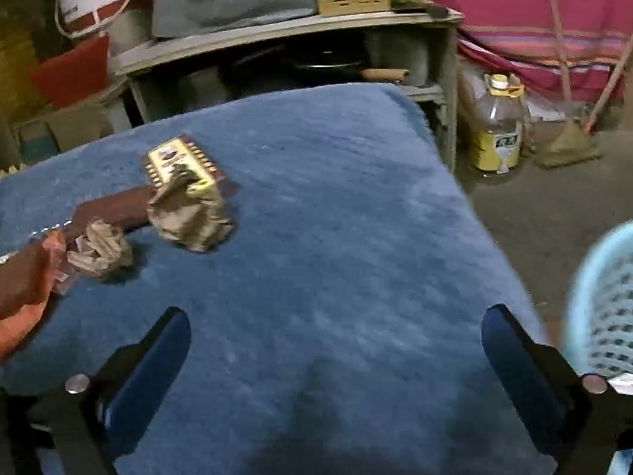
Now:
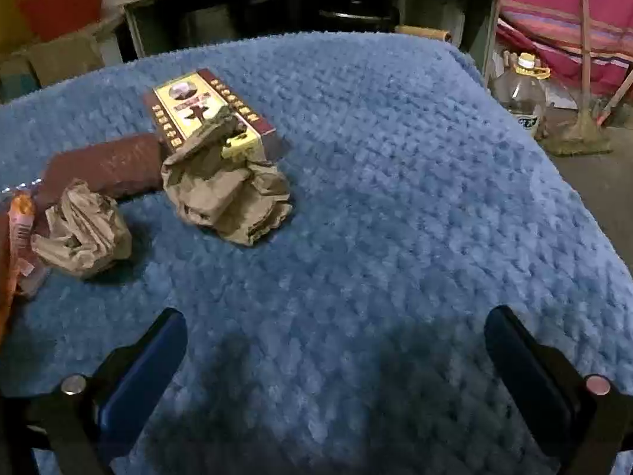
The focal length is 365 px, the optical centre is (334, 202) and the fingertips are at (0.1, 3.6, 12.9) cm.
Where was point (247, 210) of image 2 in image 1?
[202, 230]
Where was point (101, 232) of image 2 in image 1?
[112, 247]
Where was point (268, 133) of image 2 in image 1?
[221, 179]
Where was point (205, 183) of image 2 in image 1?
[174, 213]
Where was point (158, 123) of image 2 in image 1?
[151, 177]
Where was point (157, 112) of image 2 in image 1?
[150, 169]
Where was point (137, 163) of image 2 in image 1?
[137, 205]
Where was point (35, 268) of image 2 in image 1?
[68, 276]
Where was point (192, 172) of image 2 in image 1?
[167, 207]
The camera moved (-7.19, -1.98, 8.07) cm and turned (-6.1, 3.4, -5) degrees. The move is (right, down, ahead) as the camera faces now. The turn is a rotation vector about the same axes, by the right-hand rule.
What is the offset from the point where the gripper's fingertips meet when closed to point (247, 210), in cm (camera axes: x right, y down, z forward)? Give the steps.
Same point in image 1: (202, 230)
Lens distortion: too large to triangulate
Estimated depth ≈ 16.8 cm
Right of the camera = (x − centre x) × depth ÷ focal length = (247 − 334) × 16.8 ÷ 365 = -4.0 cm
Down from the camera = (y − centre y) × depth ÷ focal length = (210 − 202) × 16.8 ÷ 365 = 0.4 cm
Offset = (right, down, depth) − fingertips = (-4.0, 0.4, 16.8) − (0.1, 3.6, 12.9) = (-4.1, -3.2, 3.9) cm
Between the fingers? no
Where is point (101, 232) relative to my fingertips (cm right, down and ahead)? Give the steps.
Same point in image 1: (112, 247)
Lens distortion: noticeable, but triangulation still works here
Corrected for the turn = (112, 247) rotated by (6.1, -3.4, 5) degrees = (81, 188)
Shift in y = 188 − 232 = -44 px
Pixels from centre = 188 − 202 = -14 px
Depth = (focal length × move down − pixels from centre × move ahead) ÷ shift = (365 × (-1.98) − (-14) × 8.07) ÷ (-44) = (-722.7 − (-112.98)) ÷ (-44) = -609.72 ÷ (-44) = 13.9 cm
Right of the camera ≈ -10.4 cm
Down from the camera ≈ 1.3 cm
Offset = (right, down, depth) − fingertips = (-10.4, 1.3, 13.9) − (0.1, 3.6, 12.9) = (-10.5, -2.3, 1.0) cm
Between the fingers? no
